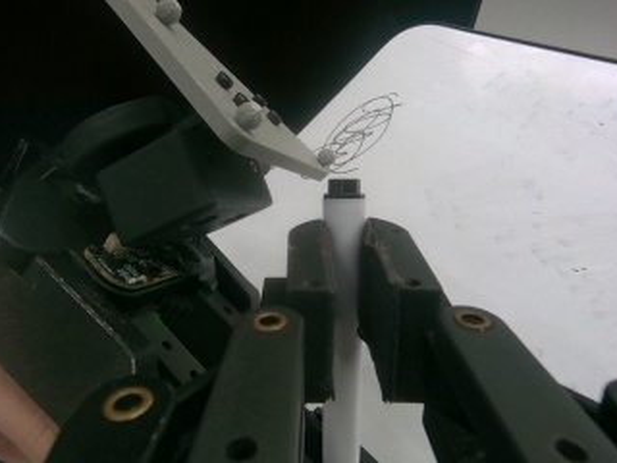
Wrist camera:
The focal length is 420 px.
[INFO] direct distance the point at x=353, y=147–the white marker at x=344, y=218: 22 cm
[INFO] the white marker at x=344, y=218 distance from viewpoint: 11 cm
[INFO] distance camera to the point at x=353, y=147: 32 cm
